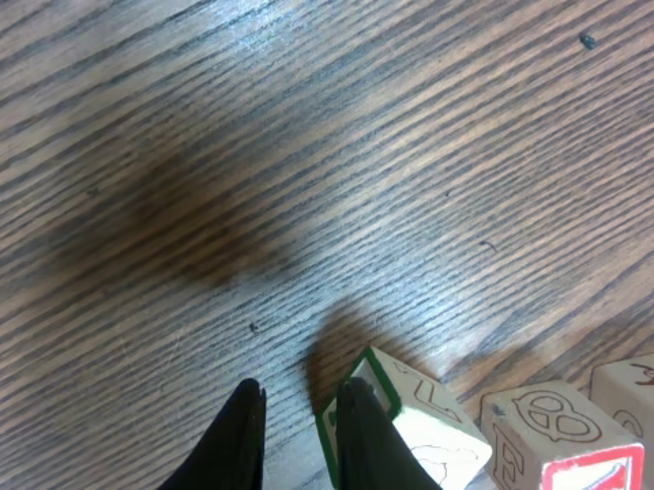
1. Would the table near (x=132, y=164) be more than 0.23 metres from the camera in this shot? (yes/no)
no
2. Find the real distance, not the image one, between the table near (x=132, y=164) and the spot at pixel (x=116, y=208). [meters] Just the number.
0.012
3. How much farther away does the spot at pixel (x=642, y=350) sit than the spot at pixel (x=346, y=324) in meters? Just the number.
0.025
4. Which is nearer in depth, the spot at pixel (x=354, y=34) or the spot at pixel (x=572, y=159)?
spot at pixel (x=354, y=34)
5. how far away is the spot at pixel (x=116, y=208) from the camera in this shot
[meters] Just the number.
0.108
6. 0.08 metres: is the spot at pixel (x=330, y=45) farther than that from the camera? (yes/no)
yes
7. Give an estimate of the distance between the spot at pixel (x=572, y=159) and the spot at pixel (x=642, y=350). [meters] Just the number.
0.074
